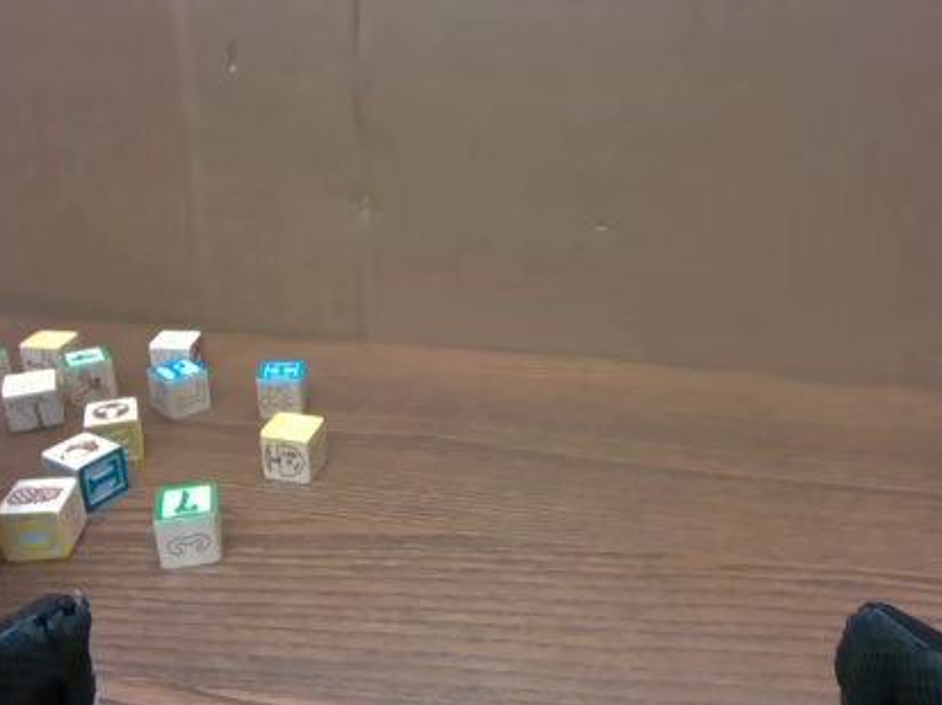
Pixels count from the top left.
- the green block near (185, 525) grip opening: 0.032 m
